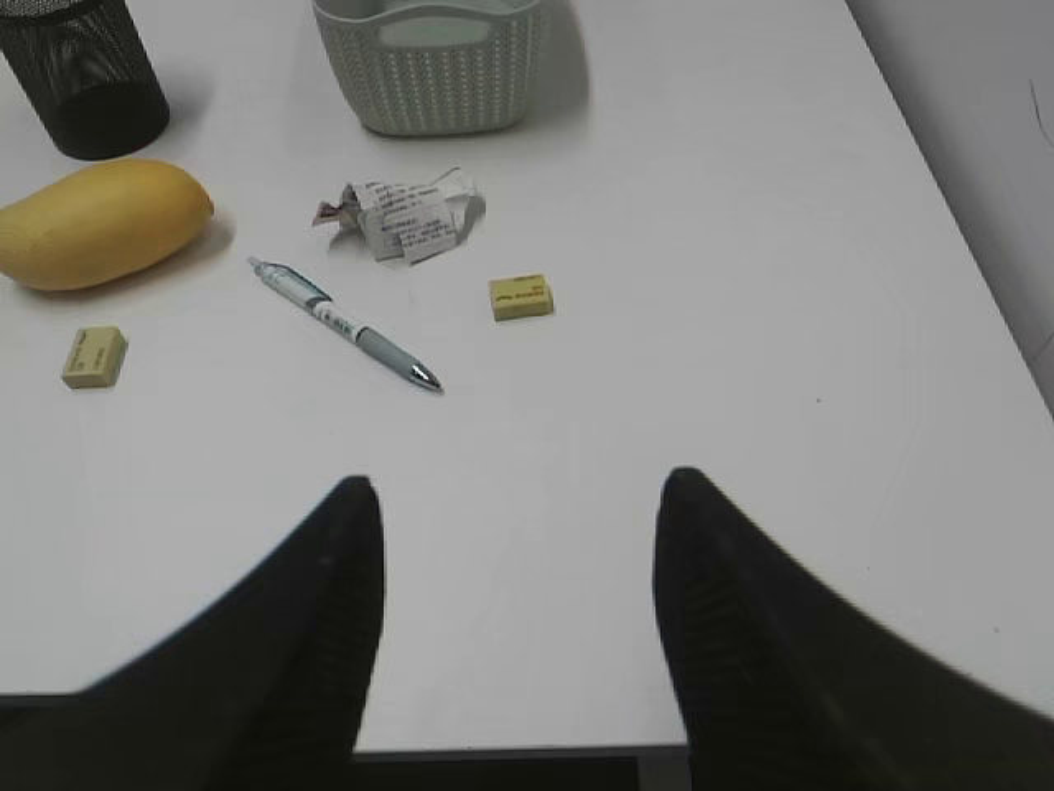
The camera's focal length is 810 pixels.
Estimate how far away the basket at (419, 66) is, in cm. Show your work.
Physical size ≈ 12.7 cm
Edge pixels: (333, 68), (537, 68)
Size in pixels = 537 - 333 = 204 px
Depth = focal length × physical size / size in pixels = 810 × 12.7 / 204 = 50.4 cm
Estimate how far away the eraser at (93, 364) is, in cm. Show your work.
Physical size ≈ 3.4 cm
Edge pixels: (86, 386), (106, 326)
Size in pixels = √((106 - 86)² + (386 - 326)²) = 63 px
Depth = focal length × physical size / size in pixels = 810 × 3.4 / 63 = 43.7 cm
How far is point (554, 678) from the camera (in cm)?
32.7
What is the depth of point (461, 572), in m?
0.355
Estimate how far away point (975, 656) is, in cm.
32.9
